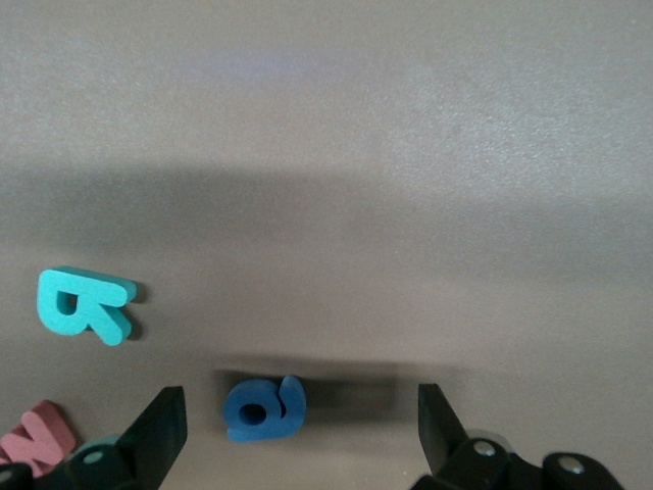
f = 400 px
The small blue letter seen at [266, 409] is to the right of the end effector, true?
No.
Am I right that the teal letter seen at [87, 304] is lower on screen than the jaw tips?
No.
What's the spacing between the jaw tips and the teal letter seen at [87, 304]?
Around 91 mm.
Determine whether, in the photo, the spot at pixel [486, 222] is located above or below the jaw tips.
Above.
